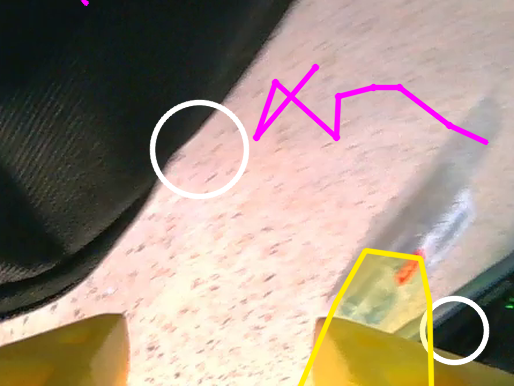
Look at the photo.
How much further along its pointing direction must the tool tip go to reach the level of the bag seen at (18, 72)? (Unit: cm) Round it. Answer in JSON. {"answer_cm": 5}
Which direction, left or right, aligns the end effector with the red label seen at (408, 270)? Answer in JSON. {"answer": "right"}
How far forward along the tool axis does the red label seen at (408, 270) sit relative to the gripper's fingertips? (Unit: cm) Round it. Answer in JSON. {"answer_cm": 15}
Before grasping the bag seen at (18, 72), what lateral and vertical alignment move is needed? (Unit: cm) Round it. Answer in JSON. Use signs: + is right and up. {"right_cm": -5, "up_cm": 4}
